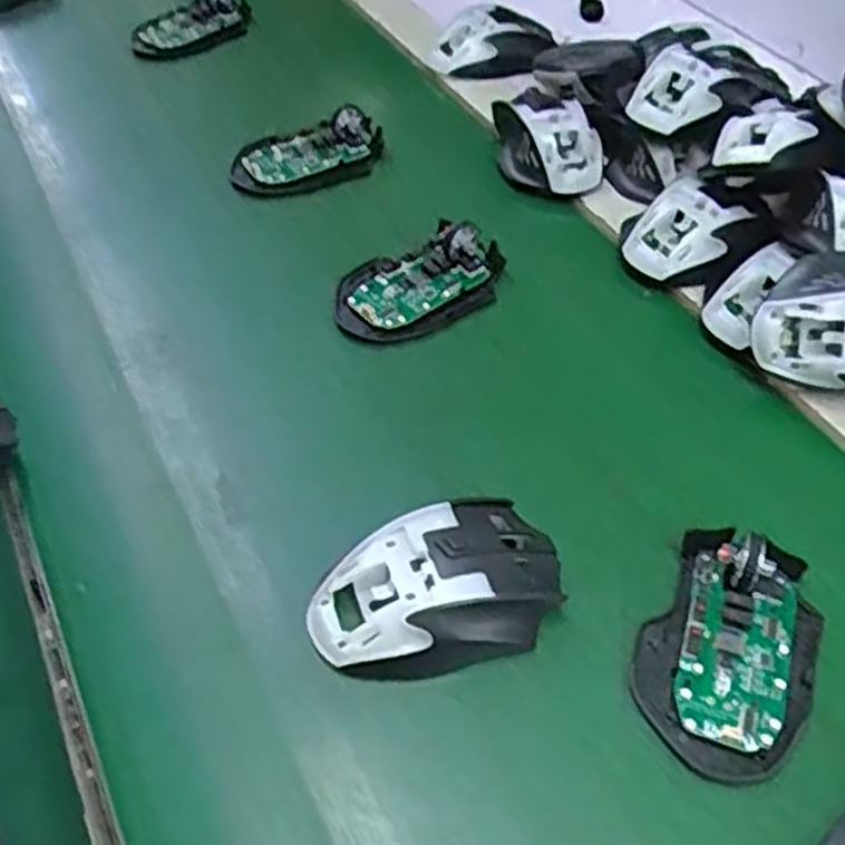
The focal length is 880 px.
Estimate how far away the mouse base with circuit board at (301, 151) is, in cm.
63.9
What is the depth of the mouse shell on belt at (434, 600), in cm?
39.7
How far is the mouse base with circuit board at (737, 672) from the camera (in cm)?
38.4
